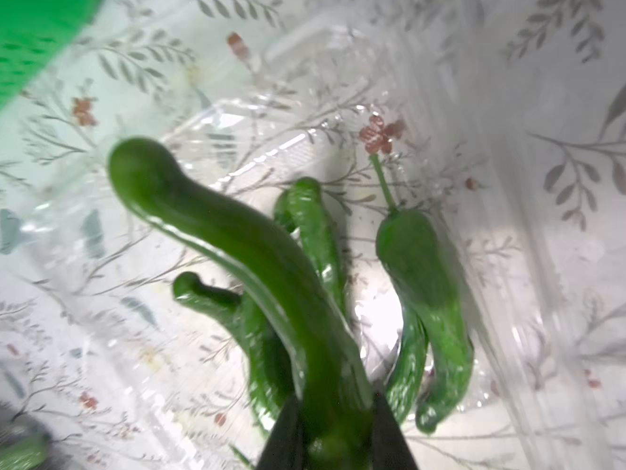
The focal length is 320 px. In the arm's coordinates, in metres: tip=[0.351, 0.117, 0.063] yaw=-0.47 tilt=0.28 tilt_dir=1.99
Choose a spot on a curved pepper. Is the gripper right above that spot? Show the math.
Curved pepper: at (334, 444)
Where the gripper would land: (342, 412)
Error right in the picture ≈ 0.002 m
Error up in the picture ≈ 0.007 m (measured parallel to the ground, though from here the point appears below the landing spot)
Picture right, in the arm's axes = (cos(yaw), sin(yaw)) = (cos(-0.47), sin(-0.47)) = (0.892, -0.453)
Picture up, in the arm's axes = (-sin(yaw), cos(yaw)) = (0.453, 0.892)
Move = error right × picture right + error up × picture up = 0.002 × (0.892, -0.453) + 0.007 × (0.453, 0.892) = (0.005, 0.005) m
New position = tip + move = (0.351, 0.117) + (0.005, 0.005) = (0.356, 0.122) m
Distance to move = √(0.005² + 0.005²) = 0.007 m
Lined up (within 0.02 m)? 0.007 < 0.02, so yes
